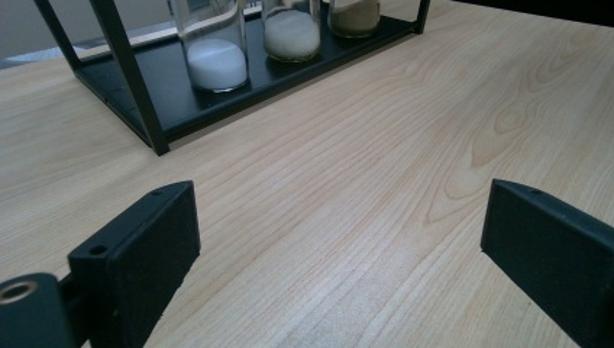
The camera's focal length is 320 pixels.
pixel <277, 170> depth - 22.4 cm
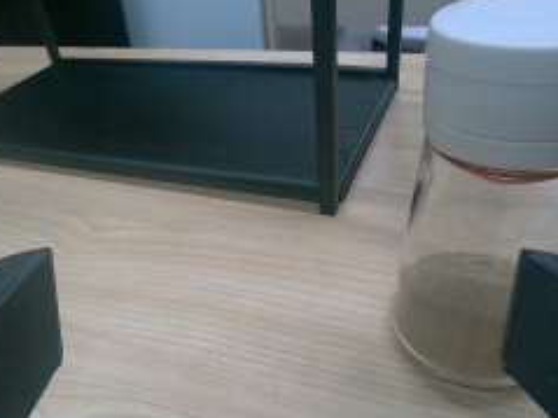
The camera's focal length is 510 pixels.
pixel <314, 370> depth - 20.8 cm
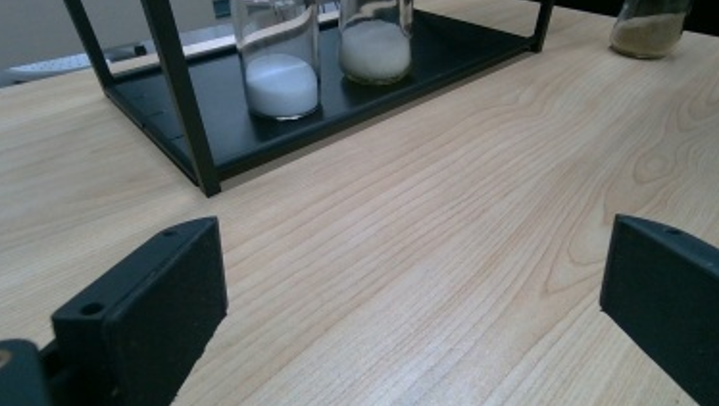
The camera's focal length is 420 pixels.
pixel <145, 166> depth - 28.2 cm
